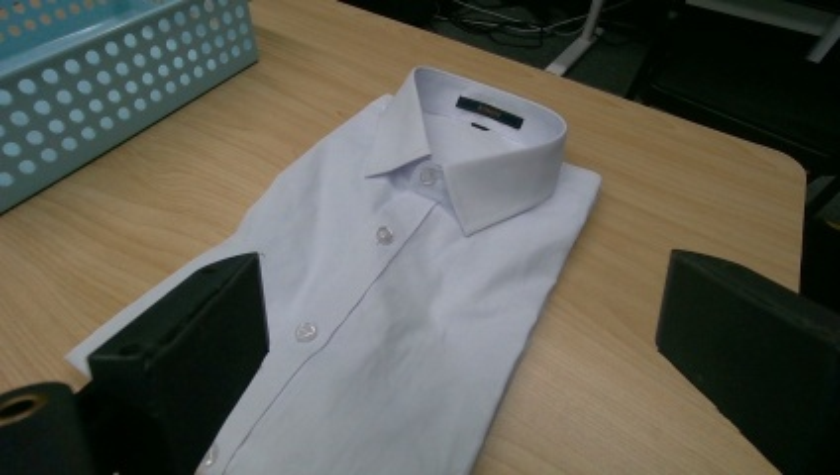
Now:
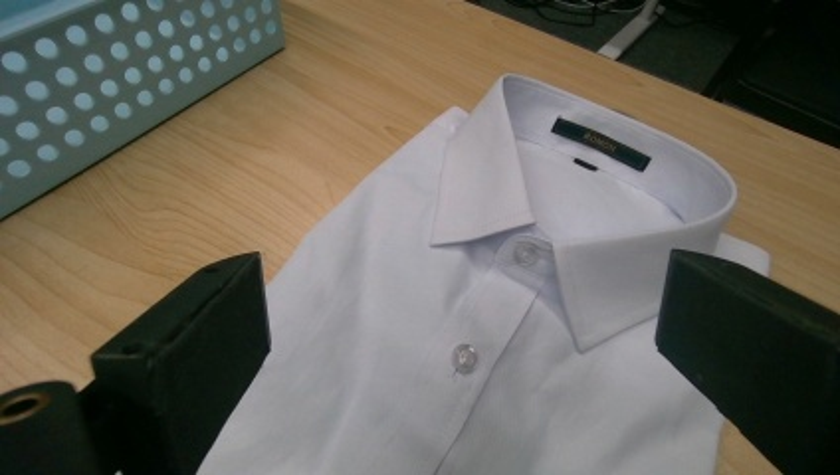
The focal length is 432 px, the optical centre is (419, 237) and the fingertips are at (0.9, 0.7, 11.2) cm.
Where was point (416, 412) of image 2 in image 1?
[353, 266]
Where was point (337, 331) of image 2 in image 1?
[301, 229]
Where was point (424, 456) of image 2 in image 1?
[358, 286]
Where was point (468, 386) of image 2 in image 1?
[386, 250]
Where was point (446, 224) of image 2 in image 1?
[375, 163]
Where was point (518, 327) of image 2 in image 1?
[422, 221]
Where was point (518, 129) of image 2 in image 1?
[431, 105]
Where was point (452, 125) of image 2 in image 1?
[384, 105]
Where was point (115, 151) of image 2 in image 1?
[133, 136]
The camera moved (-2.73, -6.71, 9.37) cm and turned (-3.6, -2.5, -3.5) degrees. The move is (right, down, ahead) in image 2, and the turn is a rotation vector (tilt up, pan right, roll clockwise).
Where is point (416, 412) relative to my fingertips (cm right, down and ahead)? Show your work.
Same point in image 1: (353, 266)
Lens distortion: small
Corrected for the turn = (353, 266) rotated by (3.6, 2.5, 3.5) degrees = (371, 235)
Parallax in y = 235 − 412 = -177 px
Pixels from centre = 235 − 237 = -2 px
Depth = (focal length × move down − pixels from centre × move ahead) ÷ parallax = (432 × (-6.71) − (-2) × 9.37) ÷ (-177) = (-2898.72 − (-18.74)) ÷ (-177) = -2879.98 ÷ (-177) = 16.3 cm
Right of the camera = (x − centre x) × depth ÷ focal length = (416 − 419) × 16.3 ÷ 432 = -0.1 cm
Down from the camera = (y − centre y) × depth ÷ focal length = (412 − 237) × 16.3 ÷ 432 = 6.6 cm
From the fingertips = (right, down, depth) − fingertips = (-0.1, 6.6, 16.3) − (0.9, 0.7, 11.2) = (-1.0, 5.9, 5.1) cm
Between the fingers? no
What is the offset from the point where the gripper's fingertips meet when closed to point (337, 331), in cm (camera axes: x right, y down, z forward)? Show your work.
Same point in image 1: (301, 229)
Lens distortion: small
Corrected for the turn = (301, 229) rotated by (3.6, 2.5, 3.5) degrees = (322, 195)
Parallax in y = 195 − 331 = -136 px
Pixels from centre = 195 − 237 = -42 px
Depth = (focal length × move down − pixels from centre × move ahead) ÷ parallax = (432 × (-6.71) − (-42) × 9.37) ÷ (-136) = (-2898.72 − (-393.54)) ÷ (-136) = -2505.18 ÷ (-136) = 18.4 cm
Right of the camera = (x − centre x) × depth ÷ focal length = (337 − 419) × 18.4 ÷ 432 = -3.5 cm
Down from the camera = (y − centre y) × depth ÷ focal length = (331 − 237) × 18.4 ÷ 432 = 4.0 cm
From the fingertips = (right, down, depth) − fingertips = (-3.5, 4.0, 18.4) − (0.9, 0.7, 11.2) = (-4.4, 3.3, 7.2) cm
Between the fingers? no
